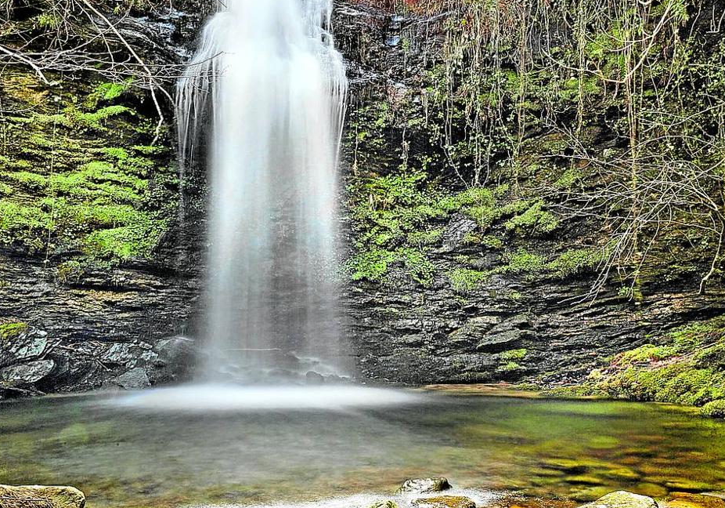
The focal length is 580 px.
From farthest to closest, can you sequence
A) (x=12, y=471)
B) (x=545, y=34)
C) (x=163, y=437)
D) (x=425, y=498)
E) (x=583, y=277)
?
1. (x=545, y=34)
2. (x=583, y=277)
3. (x=163, y=437)
4. (x=12, y=471)
5. (x=425, y=498)

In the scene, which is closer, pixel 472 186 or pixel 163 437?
pixel 163 437

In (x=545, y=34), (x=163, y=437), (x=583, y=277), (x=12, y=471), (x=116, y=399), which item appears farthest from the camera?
(x=545, y=34)

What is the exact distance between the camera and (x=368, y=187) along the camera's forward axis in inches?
453

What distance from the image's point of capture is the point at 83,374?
8.76m

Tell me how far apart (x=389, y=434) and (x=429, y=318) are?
15.5ft

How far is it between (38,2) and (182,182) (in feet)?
13.8

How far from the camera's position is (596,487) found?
3.38 metres

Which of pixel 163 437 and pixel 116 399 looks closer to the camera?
pixel 163 437

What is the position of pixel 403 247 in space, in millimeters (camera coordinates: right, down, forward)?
(777, -126, 10842)

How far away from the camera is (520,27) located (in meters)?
10.9

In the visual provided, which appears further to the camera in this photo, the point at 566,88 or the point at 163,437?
the point at 566,88

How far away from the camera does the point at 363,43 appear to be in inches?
485

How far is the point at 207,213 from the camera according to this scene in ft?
36.2

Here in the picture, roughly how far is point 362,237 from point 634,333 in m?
5.03

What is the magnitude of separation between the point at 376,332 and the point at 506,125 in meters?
4.72

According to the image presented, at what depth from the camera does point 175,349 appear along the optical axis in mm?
9596

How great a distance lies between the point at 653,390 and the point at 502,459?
426cm

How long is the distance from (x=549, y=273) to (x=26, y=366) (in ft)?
26.3

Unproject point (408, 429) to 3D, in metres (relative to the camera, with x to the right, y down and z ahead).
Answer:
(0.45, 1.68, 5.60)

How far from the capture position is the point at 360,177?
37.9ft

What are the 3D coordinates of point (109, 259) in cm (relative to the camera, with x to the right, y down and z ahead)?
(-423, 10, 994)

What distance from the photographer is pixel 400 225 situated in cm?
1108
